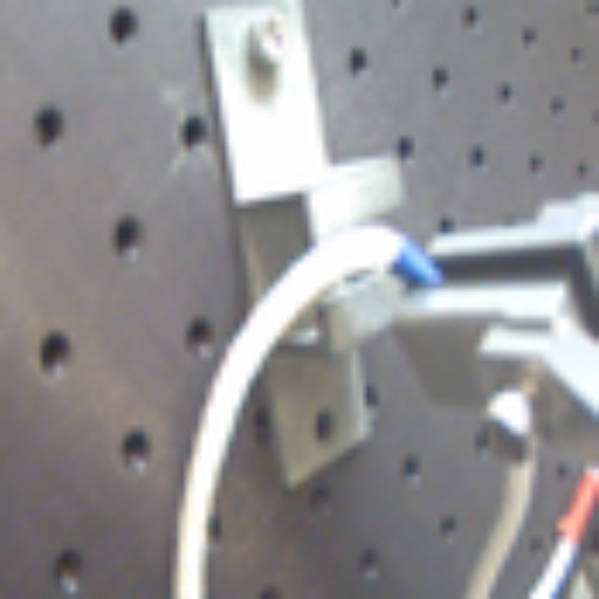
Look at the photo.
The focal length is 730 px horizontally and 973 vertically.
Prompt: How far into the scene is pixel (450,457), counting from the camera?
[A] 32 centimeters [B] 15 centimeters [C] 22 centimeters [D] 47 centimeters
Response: C

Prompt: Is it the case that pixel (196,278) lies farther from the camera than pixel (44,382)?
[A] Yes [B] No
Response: A

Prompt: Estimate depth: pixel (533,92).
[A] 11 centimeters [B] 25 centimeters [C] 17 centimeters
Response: B

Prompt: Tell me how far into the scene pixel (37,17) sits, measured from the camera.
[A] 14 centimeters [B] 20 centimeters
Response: A

